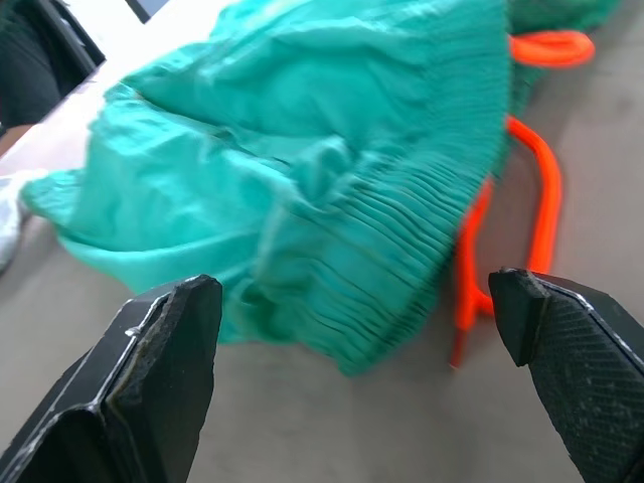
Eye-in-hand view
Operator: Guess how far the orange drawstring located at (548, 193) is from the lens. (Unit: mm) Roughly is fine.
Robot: The orange drawstring located at (548, 193) sits about 125mm away.
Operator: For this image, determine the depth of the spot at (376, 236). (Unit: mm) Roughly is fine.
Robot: Approximately 103mm.
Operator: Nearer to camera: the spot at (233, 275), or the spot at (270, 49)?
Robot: The spot at (233, 275) is closest.
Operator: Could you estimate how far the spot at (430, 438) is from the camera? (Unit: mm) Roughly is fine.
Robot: Close to 103mm.
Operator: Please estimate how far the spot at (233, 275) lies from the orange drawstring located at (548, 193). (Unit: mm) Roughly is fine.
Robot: I'd say 104mm.
